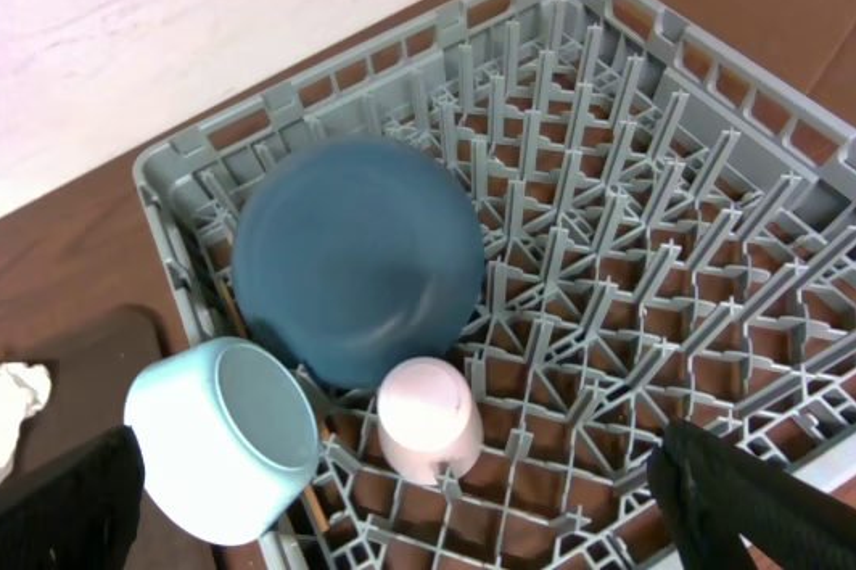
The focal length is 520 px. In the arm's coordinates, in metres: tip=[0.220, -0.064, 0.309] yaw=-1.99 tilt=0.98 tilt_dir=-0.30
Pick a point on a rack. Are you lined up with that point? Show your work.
Rack: at (652, 200)
Going straight down, the gripper lands at: (466, 557)
Error right in the image ≈ 0.177 m
Error up in the image ≈ 0.267 m
Image right, in the arm's axes = (cos(yaw), sin(yaw)) = (cos(-1.99), sin(-1.99)) = (-0.407, -0.913)
Image up, in the arm's axes = (-sin(yaw), cos(yaw)) = (0.913, -0.407)
Move = error right * image right + error up * image up = 0.177 * (-0.407, -0.913) + 0.267 * (0.913, -0.407) = (0.172, -0.270) m
Goal = tip + move = (0.220, -0.064) + (0.172, -0.270) = (0.392, -0.334) m
Distance to move = sqrt(0.172^2 + (-0.270)^2) = 0.320 m
Lined up (within 0.02 m)? 0.320 >= 0.02, so no
